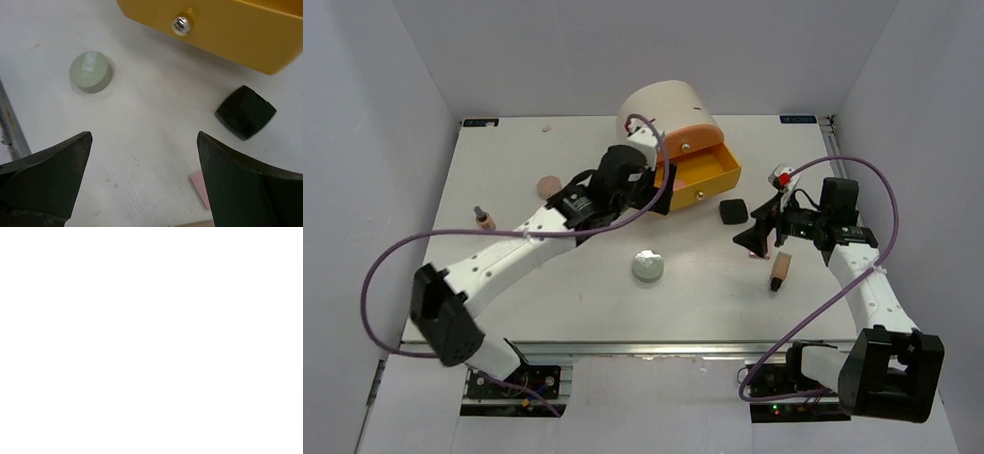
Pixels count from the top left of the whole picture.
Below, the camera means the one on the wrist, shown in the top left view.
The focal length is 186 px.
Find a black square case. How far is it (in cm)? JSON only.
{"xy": [246, 112], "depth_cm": 27.3}
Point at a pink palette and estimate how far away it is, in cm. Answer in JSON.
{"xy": [198, 187], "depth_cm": 26.7}
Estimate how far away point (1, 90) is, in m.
0.399
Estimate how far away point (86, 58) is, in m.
0.344
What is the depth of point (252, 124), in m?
0.267
